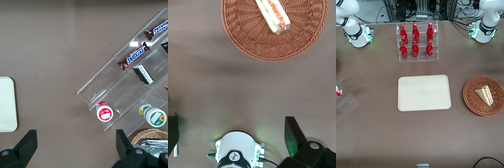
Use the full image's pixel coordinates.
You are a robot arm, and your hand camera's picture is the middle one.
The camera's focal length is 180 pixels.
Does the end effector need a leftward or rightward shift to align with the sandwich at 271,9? right
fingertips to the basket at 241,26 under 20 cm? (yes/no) no
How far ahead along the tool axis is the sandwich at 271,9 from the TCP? 316 mm
